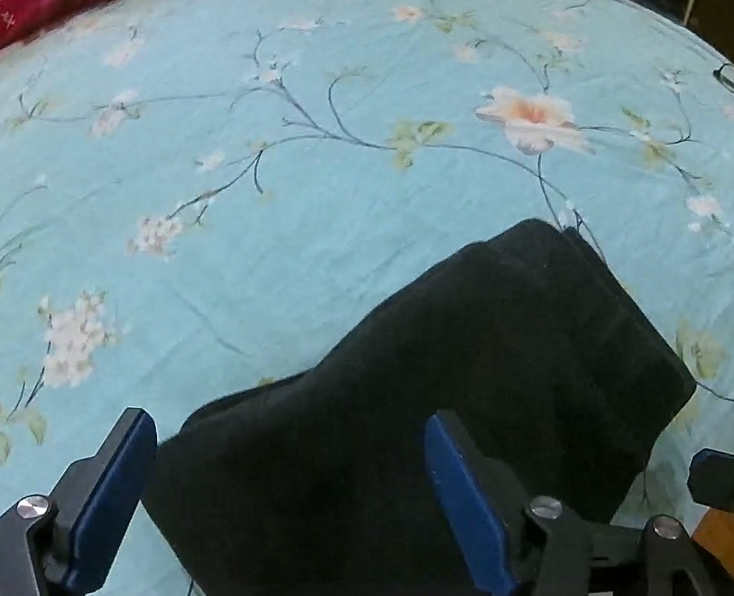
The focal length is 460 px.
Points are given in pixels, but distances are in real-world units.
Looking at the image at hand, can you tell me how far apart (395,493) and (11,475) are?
224 millimetres

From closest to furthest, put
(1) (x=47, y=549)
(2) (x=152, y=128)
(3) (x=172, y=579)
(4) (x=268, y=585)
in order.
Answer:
(1) (x=47, y=549), (4) (x=268, y=585), (3) (x=172, y=579), (2) (x=152, y=128)

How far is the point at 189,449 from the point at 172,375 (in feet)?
0.285

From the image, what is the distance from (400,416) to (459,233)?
0.153 m

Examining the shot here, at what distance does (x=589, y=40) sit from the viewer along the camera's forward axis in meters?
0.458

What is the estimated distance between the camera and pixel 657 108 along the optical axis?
0.384 meters

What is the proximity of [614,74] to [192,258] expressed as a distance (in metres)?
0.476

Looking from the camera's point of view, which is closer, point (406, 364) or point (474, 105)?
point (406, 364)

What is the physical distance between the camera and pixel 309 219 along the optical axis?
0.984 ft

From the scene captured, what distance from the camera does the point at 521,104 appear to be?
374mm

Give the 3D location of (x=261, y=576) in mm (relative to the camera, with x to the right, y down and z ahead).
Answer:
(-35, 103, 143)

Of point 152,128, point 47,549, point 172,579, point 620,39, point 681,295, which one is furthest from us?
point 620,39

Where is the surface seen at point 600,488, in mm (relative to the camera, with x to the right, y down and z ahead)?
(105, 81, 168)

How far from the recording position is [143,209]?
307 millimetres

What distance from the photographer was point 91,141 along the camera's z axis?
0.355 meters

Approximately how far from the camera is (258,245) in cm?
28.8

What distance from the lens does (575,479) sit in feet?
0.561

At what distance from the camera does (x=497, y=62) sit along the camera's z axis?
1.375ft

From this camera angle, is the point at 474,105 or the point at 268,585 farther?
the point at 474,105

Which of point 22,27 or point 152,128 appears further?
point 22,27

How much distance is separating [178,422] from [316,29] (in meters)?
0.452

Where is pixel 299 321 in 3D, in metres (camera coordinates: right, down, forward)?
(-0.038, 0.014, 0.259)
